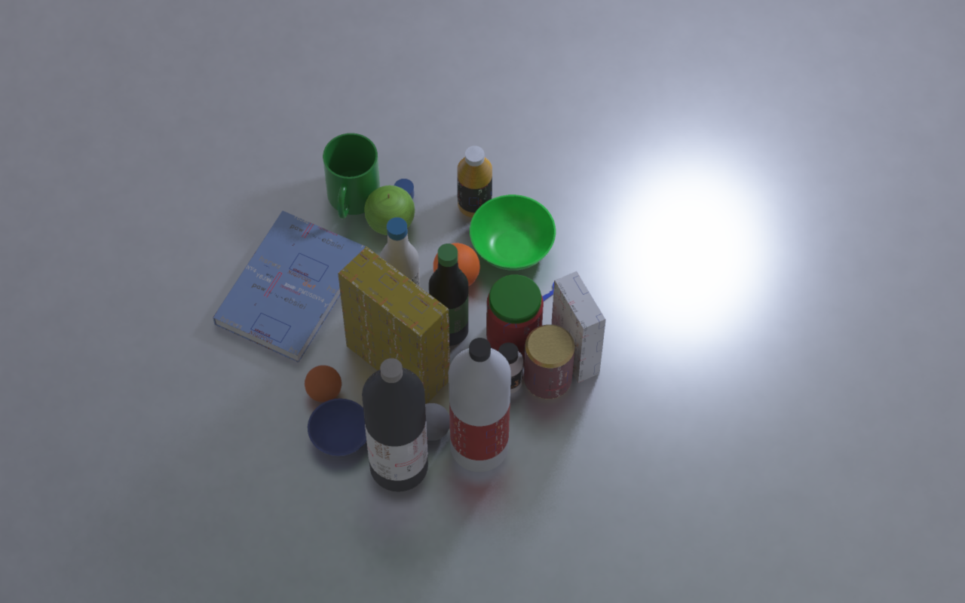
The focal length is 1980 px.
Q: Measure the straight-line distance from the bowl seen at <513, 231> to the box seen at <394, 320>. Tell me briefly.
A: About 0.4 m, straight-line.
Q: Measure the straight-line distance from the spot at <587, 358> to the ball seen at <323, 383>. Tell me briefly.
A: About 0.4 m, straight-line.
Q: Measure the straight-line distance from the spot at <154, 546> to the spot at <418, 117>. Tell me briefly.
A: About 0.9 m, straight-line.
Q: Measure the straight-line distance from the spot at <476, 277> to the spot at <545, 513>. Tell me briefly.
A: About 0.4 m, straight-line.
